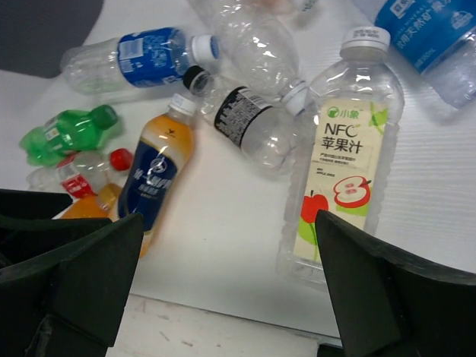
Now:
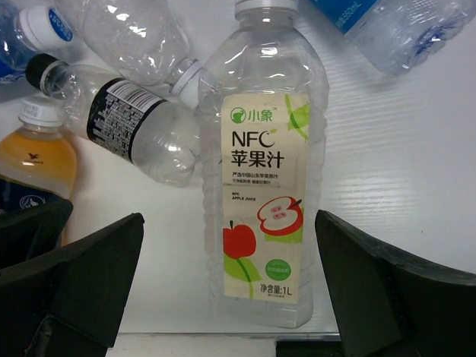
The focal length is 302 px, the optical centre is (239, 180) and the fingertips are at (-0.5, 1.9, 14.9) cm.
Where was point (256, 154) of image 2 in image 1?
[341, 141]
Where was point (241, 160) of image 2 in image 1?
[329, 144]
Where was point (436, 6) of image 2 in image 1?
out of view
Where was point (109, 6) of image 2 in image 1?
[255, 37]
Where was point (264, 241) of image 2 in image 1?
[335, 211]
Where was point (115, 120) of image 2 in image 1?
[240, 110]
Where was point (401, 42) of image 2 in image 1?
[466, 79]
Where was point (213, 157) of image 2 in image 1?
[307, 142]
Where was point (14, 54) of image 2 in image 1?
[180, 63]
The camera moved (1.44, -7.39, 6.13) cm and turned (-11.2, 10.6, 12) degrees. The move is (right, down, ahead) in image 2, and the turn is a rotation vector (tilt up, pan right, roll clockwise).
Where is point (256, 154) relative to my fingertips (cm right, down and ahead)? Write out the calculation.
Same point in image 1: (341, 141)
Lens distortion: small
Corrected for the turn = (341, 141) rotated by (11.2, -10.6, -12) degrees = (269, 67)
Shift in y = 67 − 154 = -87 px
Pixels from centre = 67 − 180 = -113 px
Depth = (focal length × move down − pixels from centre × move ahead) / shift = (302 × (-7.39) − (-113) × 6.13) / (-87) = (-2231.78 − (-692.69)) / (-87) = -1539.09 / (-87) = 17.7 cm
Right of the camera = (x − centre x) × depth / focal length = (256 − 239) × 17.7 / 302 = 1.0 cm
Down from the camera = (y − centre y) × depth / focal length = (154 − 180) × 17.7 / 302 = -1.5 cm
From the fingertips = (right, down, depth) − fingertips = (1.0, -1.5, 17.7) − (-0.5, 1.9, 14.9) = (1.5, -3.4, 2.8) cm
Is that point where the fingertips would close? no
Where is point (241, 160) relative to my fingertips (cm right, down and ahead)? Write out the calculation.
Same point in image 1: (329, 144)
Lens distortion: small
Corrected for the turn = (329, 144) rotated by (11.2, -10.6, -12) degrees = (258, 72)
Shift in y = 72 − 160 = -88 px
Pixels from centre = 72 − 180 = -108 px
Depth = (focal length × move down − pixels from centre × move ahead) / shift = (302 × (-7.39) − (-108) × 6.13) / (-88) = (-2231.78 − (-662.04)) / (-88) = -1569.74 / (-88) = 17.8 cm
Right of the camera = (x − centre x) × depth / focal length = (241 − 239) × 17.8 / 302 = 0.1 cm
Down from the camera = (y − centre y) × depth / focal length = (160 − 180) × 17.8 / 302 = -1.2 cm
From the fingertips = (right, down, depth) − fingertips = (0.1, -1.2, 17.8) − (-0.5, 1.9, 14.9) = (0.6, -3.1, 2.9) cm
Is that point where the fingertips would close? no
